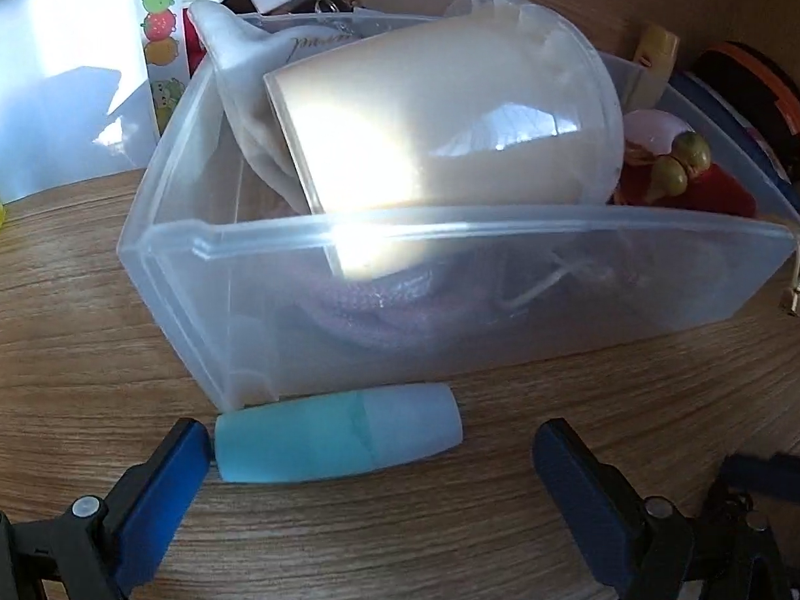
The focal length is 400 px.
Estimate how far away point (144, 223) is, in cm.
5.9
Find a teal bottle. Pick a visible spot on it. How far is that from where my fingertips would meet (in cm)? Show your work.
Where the fingertips would meet: pixel (370, 415), depth ~ 13.1 cm
Teal bottle: pixel (336, 440), depth ~ 10.6 cm
Ahead = object depth - fingertip depth = 10.6 - 13.1 = -2.5 cm
Right of the fingertips ~ -0.9 cm
Down from the fingertips ~ 0.1 cm
Total distance = sqrt(ahead**2 + right**2 + down**2) = sqrt((-2.5)**2 + (-0.9)**2 + 0.1**2) = 2.7 cm
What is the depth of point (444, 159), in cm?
6.7
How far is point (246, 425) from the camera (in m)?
0.107
